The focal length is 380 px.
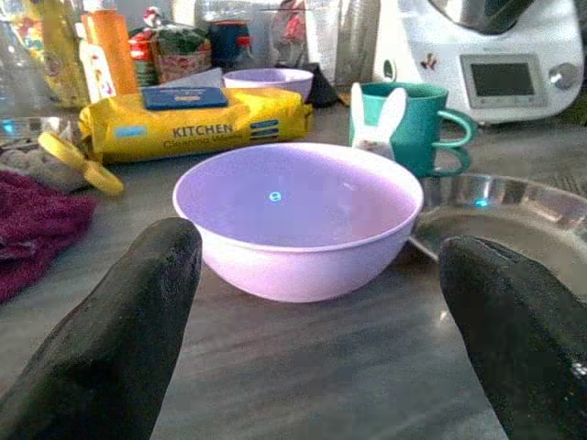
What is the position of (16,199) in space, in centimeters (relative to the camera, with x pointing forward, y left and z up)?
(26.1, 19.9, 1.3)

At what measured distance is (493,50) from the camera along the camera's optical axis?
0.524 m

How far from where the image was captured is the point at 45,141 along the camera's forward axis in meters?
0.281

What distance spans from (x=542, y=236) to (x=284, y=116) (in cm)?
27.3

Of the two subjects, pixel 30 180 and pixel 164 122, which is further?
pixel 164 122

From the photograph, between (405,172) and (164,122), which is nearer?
(405,172)

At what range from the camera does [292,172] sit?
26.7 centimetres

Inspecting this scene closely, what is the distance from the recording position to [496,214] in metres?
0.285

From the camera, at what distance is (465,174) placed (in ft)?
0.984

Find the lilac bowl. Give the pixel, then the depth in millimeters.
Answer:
(299, 215), 257 millimeters

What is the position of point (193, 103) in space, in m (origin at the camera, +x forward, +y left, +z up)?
(0.407, 0.113, 0.127)

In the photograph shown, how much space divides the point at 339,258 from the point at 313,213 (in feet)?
0.316

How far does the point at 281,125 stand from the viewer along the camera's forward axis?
41.4 cm

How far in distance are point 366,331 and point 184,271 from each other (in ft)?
0.439

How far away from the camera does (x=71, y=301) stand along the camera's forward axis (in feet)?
0.710

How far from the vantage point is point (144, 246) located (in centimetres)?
8.0

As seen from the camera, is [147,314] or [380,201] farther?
[380,201]

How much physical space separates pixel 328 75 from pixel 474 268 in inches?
25.33
